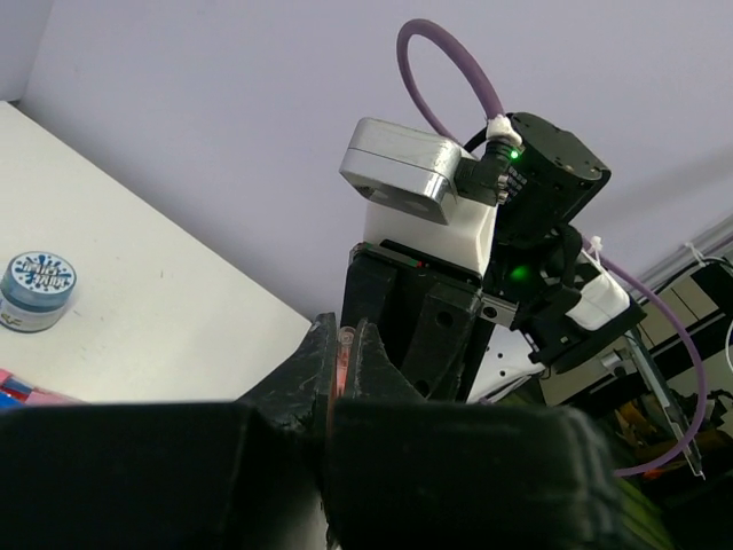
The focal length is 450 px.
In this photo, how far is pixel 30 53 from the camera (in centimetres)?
70.2

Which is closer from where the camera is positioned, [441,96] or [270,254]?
[441,96]

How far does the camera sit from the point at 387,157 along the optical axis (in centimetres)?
16.4

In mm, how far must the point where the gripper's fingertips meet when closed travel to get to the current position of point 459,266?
72

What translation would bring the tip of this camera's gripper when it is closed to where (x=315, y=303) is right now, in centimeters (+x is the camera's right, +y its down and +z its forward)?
(-9.5, 3.1, 74.2)

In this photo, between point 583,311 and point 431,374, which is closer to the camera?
point 431,374

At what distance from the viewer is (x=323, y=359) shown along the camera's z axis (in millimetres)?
105

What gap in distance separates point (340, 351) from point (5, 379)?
0.46 meters

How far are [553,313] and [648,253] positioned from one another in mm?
539

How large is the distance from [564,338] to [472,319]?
1.249 ft

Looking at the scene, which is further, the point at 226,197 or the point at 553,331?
the point at 226,197

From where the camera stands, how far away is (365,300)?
200 millimetres

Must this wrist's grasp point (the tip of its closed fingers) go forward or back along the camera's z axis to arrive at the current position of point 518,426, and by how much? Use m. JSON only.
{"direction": "back", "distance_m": 0.116}

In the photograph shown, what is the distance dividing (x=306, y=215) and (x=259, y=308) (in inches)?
7.21

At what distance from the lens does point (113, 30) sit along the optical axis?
68.1 centimetres

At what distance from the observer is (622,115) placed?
63.5 cm

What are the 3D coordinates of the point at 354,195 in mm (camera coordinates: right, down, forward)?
(-21, -144, 772)

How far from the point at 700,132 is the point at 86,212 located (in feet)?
2.96

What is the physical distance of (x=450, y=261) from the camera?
7.90 inches

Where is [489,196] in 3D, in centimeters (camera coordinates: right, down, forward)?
(4.8, -3.2, 17.4)

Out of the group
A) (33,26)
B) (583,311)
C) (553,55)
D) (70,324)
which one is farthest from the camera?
(33,26)

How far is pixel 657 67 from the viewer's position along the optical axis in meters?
0.60

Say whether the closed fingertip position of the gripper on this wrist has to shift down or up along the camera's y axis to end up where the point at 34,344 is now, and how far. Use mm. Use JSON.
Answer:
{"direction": "down", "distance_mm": 57}

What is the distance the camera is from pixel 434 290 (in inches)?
7.41

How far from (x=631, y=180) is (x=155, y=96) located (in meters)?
0.76

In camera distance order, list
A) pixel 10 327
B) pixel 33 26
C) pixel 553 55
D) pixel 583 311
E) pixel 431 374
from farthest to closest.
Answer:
pixel 33 26 → pixel 553 55 → pixel 10 327 → pixel 583 311 → pixel 431 374

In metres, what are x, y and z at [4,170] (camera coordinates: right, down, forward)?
(-0.509, -0.153, 0.625)
